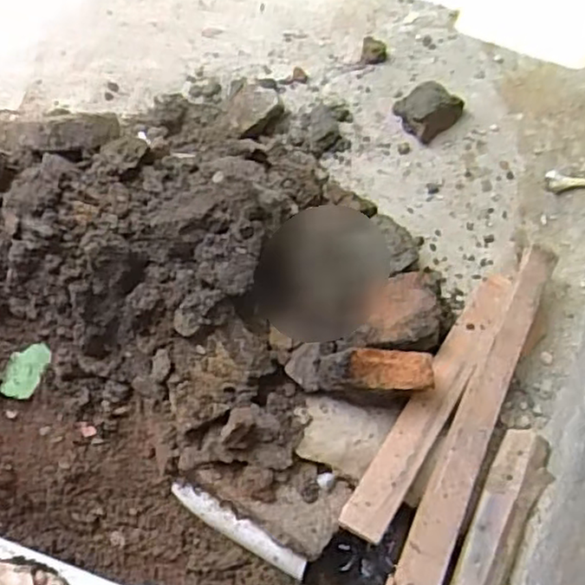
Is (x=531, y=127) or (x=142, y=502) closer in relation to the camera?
(x=142, y=502)

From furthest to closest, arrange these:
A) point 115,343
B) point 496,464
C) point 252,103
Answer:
point 252,103 → point 115,343 → point 496,464

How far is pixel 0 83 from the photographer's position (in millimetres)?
1262

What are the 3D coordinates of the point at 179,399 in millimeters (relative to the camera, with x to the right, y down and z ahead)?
(-150, 142, 924)

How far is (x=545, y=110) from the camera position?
119.2 centimetres

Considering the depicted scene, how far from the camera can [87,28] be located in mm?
1346

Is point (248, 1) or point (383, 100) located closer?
point (383, 100)

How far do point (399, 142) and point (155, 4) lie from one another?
578 mm

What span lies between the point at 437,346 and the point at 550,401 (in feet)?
0.553

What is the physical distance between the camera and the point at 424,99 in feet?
3.744

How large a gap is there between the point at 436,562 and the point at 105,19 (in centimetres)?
114.1

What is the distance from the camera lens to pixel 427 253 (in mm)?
1070

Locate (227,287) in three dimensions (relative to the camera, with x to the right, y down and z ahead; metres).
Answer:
(-0.084, -0.007, 0.890)

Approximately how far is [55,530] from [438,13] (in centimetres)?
113.1

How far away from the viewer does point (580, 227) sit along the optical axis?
1068mm

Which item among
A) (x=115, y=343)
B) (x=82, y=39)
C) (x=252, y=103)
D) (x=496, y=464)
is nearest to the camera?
(x=496, y=464)

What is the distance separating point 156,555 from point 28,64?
895 mm

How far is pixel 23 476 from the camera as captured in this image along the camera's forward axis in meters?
1.025

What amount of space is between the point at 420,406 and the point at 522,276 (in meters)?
0.228

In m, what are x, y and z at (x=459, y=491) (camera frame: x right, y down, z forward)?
(0.198, 0.236, 0.821)

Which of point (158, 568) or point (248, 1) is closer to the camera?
point (158, 568)

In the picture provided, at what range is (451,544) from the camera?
2.605ft

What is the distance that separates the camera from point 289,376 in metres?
0.937
